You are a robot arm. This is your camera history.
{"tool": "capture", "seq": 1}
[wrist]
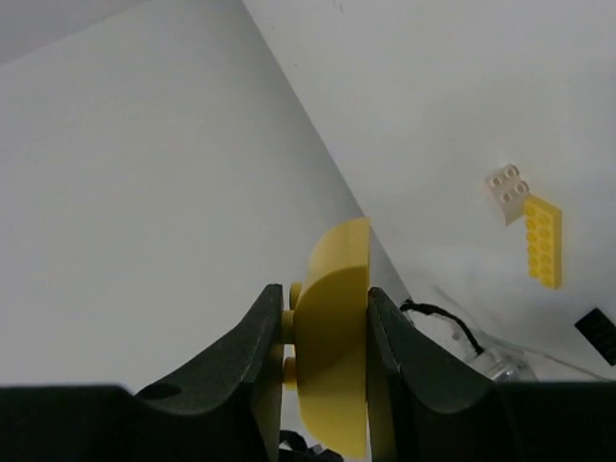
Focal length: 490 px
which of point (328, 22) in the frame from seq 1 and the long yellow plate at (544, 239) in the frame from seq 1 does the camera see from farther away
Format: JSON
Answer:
{"value": "point (328, 22) in the frame from seq 1"}
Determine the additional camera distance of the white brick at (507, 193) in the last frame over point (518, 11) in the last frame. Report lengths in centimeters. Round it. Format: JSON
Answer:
{"value_cm": 10}
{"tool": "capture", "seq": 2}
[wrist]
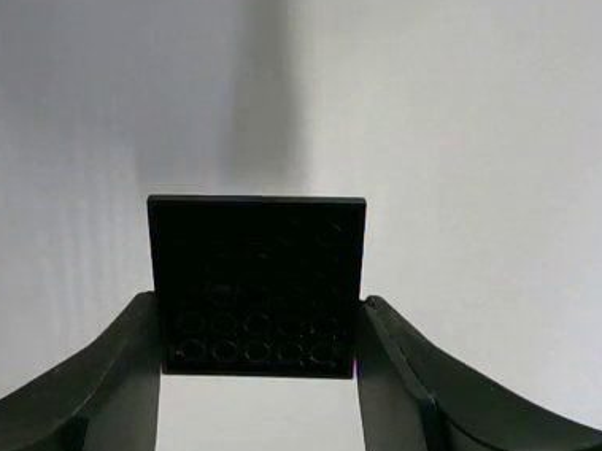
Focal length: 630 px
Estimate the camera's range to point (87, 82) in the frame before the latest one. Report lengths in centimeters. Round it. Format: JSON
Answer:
{"value_cm": 92}
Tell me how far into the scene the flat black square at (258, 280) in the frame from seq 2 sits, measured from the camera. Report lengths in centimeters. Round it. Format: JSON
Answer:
{"value_cm": 14}
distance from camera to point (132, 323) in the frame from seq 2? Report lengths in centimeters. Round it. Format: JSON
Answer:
{"value_cm": 12}
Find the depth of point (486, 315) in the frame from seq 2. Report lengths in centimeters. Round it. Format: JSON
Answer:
{"value_cm": 24}
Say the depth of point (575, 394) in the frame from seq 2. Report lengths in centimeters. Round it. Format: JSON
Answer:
{"value_cm": 26}
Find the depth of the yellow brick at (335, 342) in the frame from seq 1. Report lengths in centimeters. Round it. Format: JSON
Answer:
{"value_cm": 13}
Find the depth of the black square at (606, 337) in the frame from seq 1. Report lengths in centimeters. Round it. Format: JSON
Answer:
{"value_cm": 41}
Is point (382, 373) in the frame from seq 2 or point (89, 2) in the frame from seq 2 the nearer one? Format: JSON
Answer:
{"value": "point (382, 373) in the frame from seq 2"}
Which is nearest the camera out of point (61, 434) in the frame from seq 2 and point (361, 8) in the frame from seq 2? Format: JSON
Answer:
{"value": "point (61, 434) in the frame from seq 2"}
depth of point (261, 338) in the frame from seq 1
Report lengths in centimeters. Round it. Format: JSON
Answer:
{"value_cm": 10}
